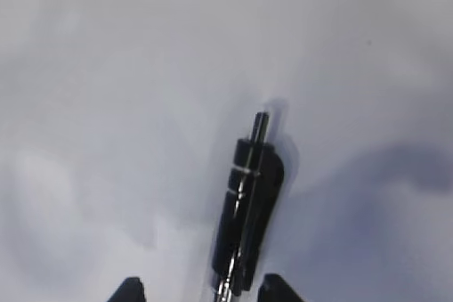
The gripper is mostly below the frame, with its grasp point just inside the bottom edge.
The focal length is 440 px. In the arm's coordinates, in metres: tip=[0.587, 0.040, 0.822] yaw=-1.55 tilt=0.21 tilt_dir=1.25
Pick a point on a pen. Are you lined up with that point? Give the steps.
Pen: at (240, 250)
Where the gripper would land: (208, 254)
Offset right in the picture ≈ 0.010 m
Offset up in the picture ≈ 0.003 m
Picture right, in the arm's axes = (cos(yaw), sin(yaw)) = (cos(-1.55), sin(-1.55)) = (0.021, -1.000)
Picture up, in the arm's axes = (-sin(yaw), cos(yaw)) = (1.000, 0.021)
Move = offset right × picture right + offset up × picture up = 0.010 × (0.021, -1.000) + 0.003 × (1.000, 0.021) = (0.003, -0.010) m
New position = tip + move = (0.587, 0.040) + (0.003, -0.010) = (0.590, 0.030) m
Length of the move = √(0.003² + (-0.010)²) = 0.010 m
Lined up (within 0.02 m)? 0.010 < 0.02, so yes
